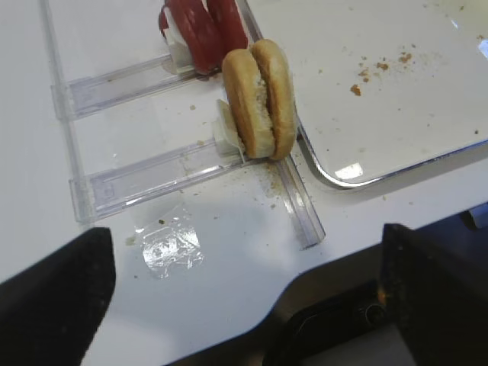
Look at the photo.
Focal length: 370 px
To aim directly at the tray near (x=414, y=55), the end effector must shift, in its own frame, up.
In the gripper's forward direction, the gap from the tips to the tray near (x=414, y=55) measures 27.1 cm.
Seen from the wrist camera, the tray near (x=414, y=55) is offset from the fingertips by 16.4 cm right.
